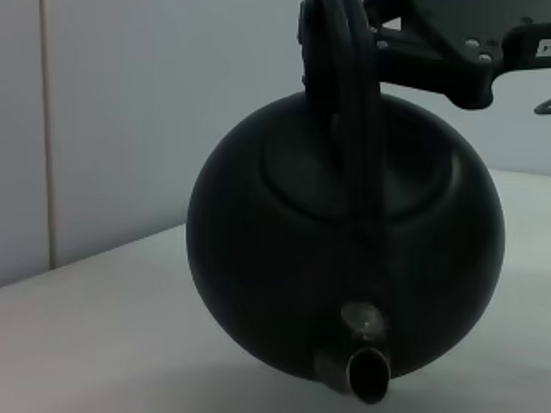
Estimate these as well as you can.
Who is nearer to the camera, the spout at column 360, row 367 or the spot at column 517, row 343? The spout at column 360, row 367 is closest.
